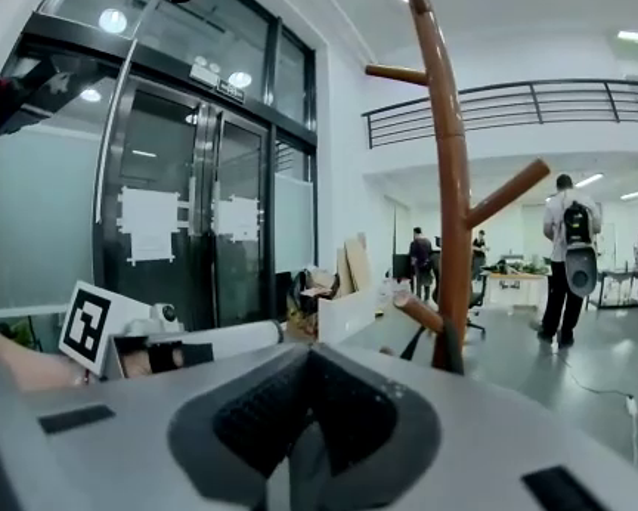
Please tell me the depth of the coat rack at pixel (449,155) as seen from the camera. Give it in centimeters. Its depth is about 21.0 cm.
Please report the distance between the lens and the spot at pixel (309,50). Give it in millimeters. It's roughly 2862 mm from the lens.
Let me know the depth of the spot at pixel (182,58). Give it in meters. Close to 1.486 m.
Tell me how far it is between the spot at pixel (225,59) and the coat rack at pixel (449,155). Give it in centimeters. ~295.4 cm
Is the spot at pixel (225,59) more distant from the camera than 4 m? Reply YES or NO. NO
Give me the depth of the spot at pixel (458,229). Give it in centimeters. 21.1 cm from the camera.
